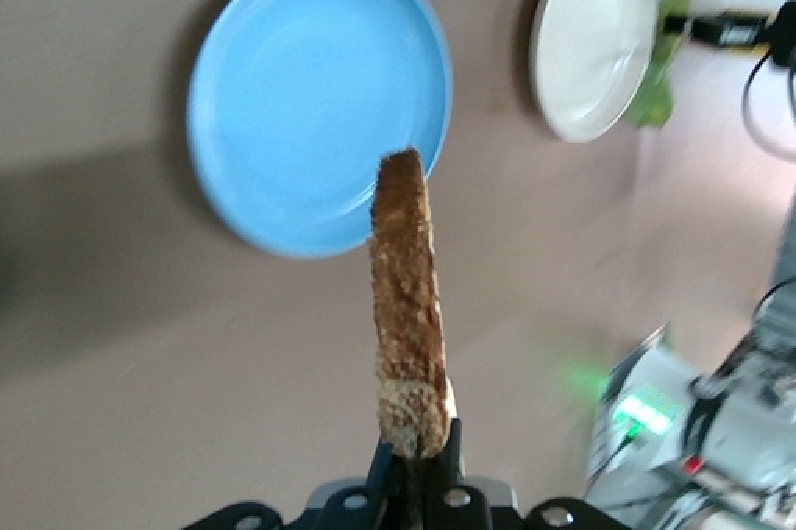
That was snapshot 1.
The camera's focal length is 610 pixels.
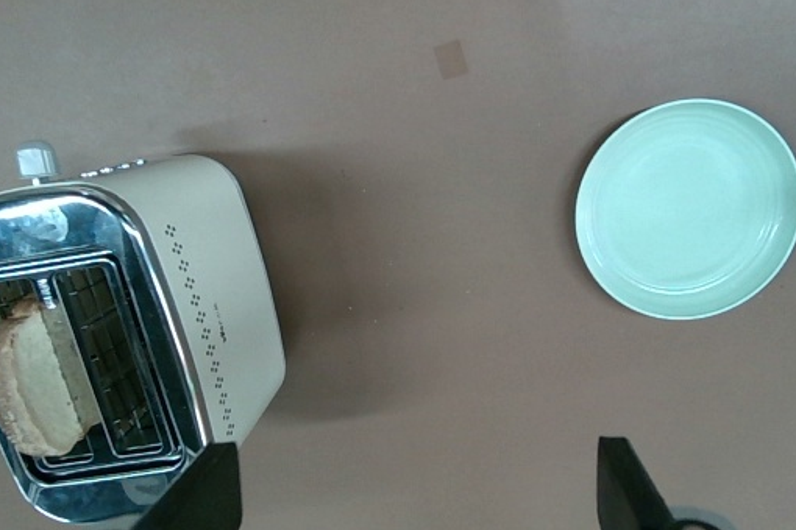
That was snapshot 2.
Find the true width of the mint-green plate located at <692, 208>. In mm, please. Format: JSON {"result_mm": 202}
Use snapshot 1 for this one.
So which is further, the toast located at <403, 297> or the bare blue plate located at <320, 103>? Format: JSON {"result": "bare blue plate"}
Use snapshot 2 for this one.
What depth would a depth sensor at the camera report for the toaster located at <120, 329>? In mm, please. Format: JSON {"result_mm": 417}
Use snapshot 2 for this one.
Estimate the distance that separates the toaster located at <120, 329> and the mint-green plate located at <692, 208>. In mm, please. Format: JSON {"result_mm": 472}
